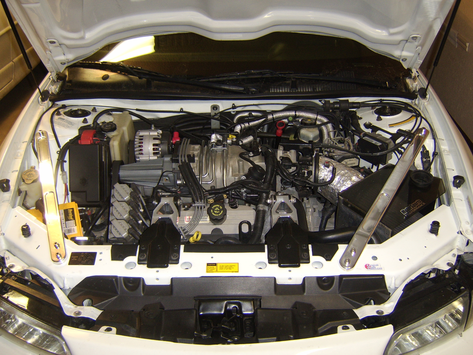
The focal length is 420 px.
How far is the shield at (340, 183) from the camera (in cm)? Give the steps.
Opposite edges: (320, 156), (354, 184)
Physical size ≈ 14.0 cm
Size in the image = √((354 − 320)² + (184 − 156)²) = 44 px
Depth = focal length × physical size ÷ size in the image = 420 × 14.0 ÷ 44 = 133.6 cm
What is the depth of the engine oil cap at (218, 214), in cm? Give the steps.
Opposite edges: (216, 202), (216, 224)
Physical size ≈ 6.6 cm
Size in the image = 224 − 202 = 22 px
Depth = focal length × physical size ÷ size in the image = 420 × 6.6 ÷ 22 = 126.0 cm
